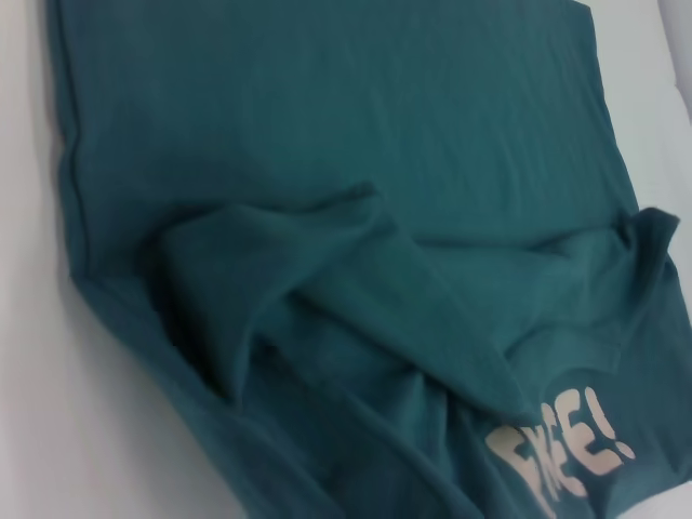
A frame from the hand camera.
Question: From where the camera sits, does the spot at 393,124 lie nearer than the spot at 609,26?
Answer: Yes

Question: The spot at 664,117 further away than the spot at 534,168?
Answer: Yes

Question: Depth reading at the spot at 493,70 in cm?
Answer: 45.4 cm

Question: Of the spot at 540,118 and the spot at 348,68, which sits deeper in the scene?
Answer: The spot at 540,118

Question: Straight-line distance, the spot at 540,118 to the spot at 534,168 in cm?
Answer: 5.2 cm

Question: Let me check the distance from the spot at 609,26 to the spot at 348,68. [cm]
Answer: 49.7 cm

